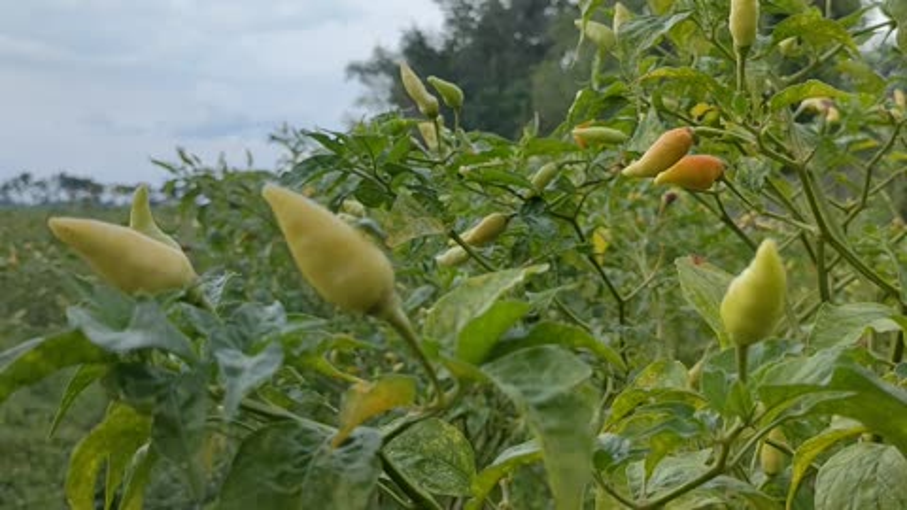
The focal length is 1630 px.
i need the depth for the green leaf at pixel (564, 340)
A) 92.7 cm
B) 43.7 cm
B
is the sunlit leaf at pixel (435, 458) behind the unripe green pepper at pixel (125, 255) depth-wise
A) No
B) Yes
B
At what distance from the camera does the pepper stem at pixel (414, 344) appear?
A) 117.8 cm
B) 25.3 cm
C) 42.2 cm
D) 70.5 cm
C
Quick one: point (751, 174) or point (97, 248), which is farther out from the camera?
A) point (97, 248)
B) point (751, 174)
B
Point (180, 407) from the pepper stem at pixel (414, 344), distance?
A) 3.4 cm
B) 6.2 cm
B
